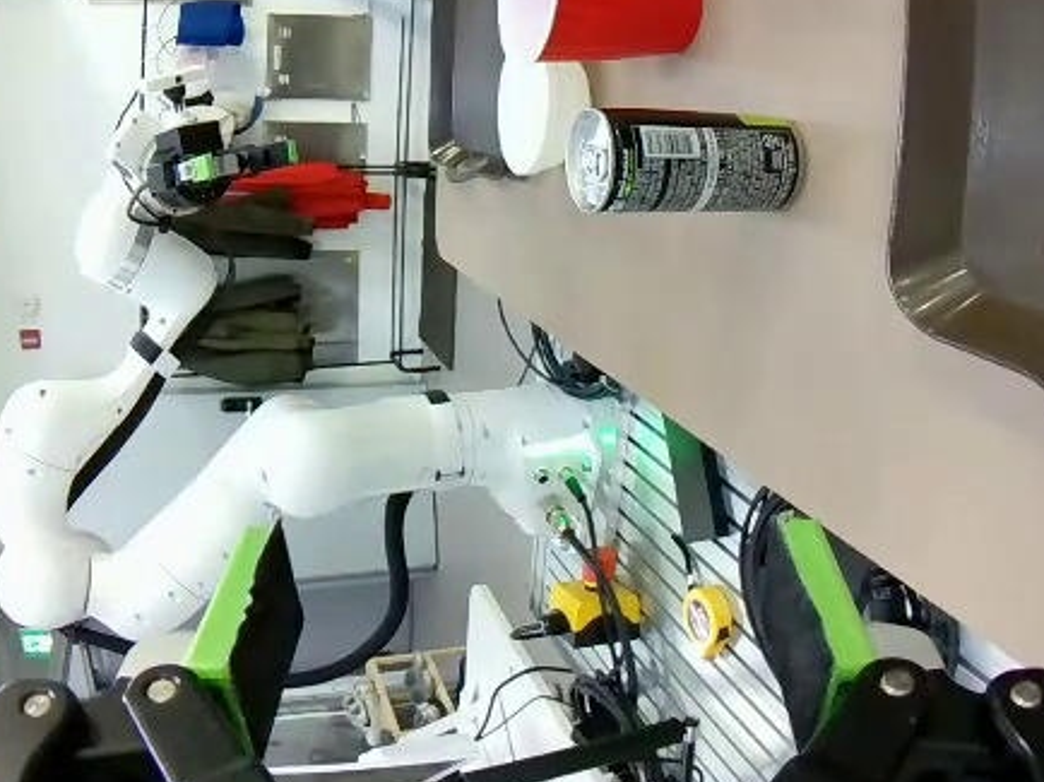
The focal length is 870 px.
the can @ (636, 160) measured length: 12.2 centimeters
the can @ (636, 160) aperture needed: 4.8 centimeters
